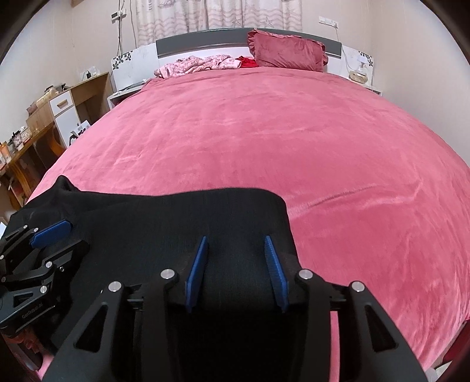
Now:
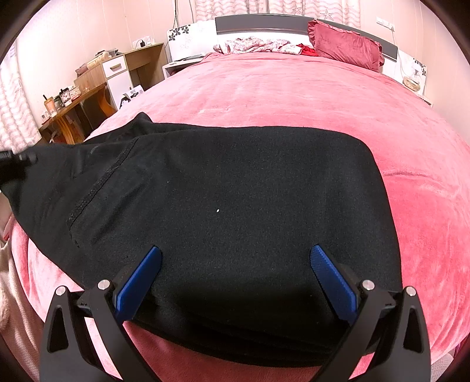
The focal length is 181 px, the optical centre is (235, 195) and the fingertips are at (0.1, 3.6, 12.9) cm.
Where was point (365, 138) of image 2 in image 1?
[286, 164]
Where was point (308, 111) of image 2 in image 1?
[220, 142]
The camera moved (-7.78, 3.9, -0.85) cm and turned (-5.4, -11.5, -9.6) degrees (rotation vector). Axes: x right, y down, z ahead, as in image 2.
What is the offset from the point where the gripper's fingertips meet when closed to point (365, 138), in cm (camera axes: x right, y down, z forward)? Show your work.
Same point in image 1: (286, 164)
Lens distortion: too large to triangulate
Estimated depth: about 20.7 cm
Right of the camera: about 19.5 cm
Down from the camera: about -8.5 cm
Offset = (right, down, depth) - fingertips = (19.5, -8.5, 20.7) - (0.1, 3.6, 12.9) = (19.4, -12.1, 7.8) cm
Between the fingers? no
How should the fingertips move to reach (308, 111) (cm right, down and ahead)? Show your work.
Same point in image 1: (220, 142)
Lens distortion: too large to triangulate
Estimated depth: about 26.1 cm
Right of the camera: about 12.3 cm
Down from the camera: about -14.1 cm
Offset = (right, down, depth) - fingertips = (12.3, -14.1, 26.1) - (0.1, 3.6, 12.9) = (12.2, -17.7, 13.2) cm
Between the fingers? no
